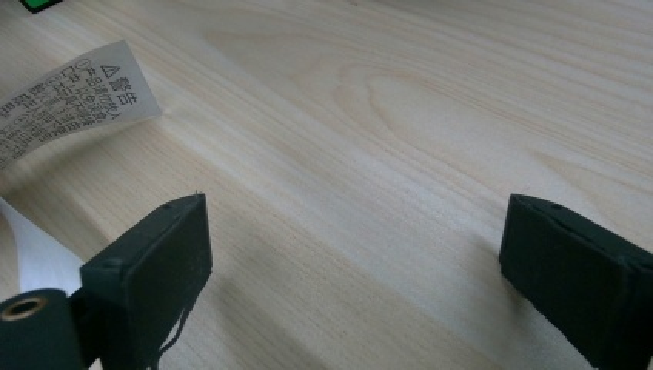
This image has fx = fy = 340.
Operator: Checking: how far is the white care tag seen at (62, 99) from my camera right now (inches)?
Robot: 4.6 inches
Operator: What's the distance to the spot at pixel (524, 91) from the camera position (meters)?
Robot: 0.131 meters
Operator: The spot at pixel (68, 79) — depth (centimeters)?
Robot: 11.1 centimeters
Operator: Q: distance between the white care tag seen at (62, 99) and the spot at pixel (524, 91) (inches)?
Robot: 6.7 inches
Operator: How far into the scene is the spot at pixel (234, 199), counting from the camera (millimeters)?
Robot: 118 millimeters
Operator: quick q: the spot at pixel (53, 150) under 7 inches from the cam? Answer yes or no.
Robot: yes
